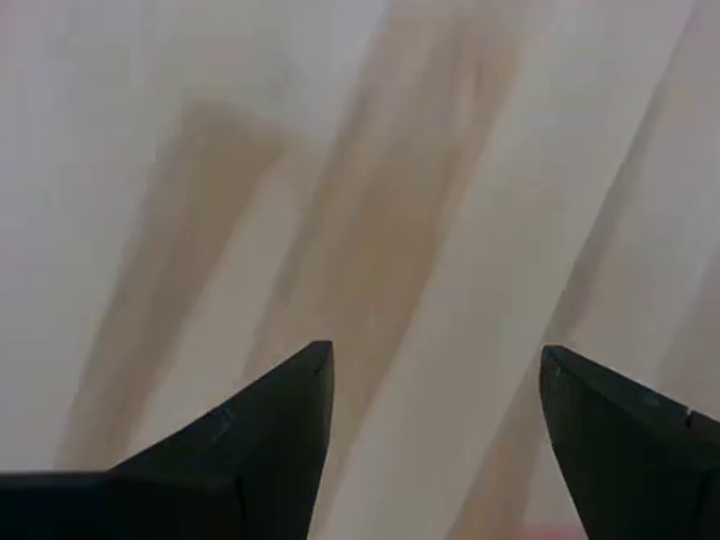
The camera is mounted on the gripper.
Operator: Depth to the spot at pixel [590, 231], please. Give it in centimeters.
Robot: Its depth is about 15.3cm.
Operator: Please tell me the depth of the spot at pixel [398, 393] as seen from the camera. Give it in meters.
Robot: Looks like 0.158m.
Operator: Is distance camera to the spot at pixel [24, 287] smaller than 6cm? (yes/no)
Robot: No.
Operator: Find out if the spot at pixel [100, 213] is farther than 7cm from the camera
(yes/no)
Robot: Yes.
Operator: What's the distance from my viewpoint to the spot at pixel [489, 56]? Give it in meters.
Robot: Depth: 0.141m.
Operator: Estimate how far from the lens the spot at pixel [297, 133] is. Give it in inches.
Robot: Somewhere near 5.6in.
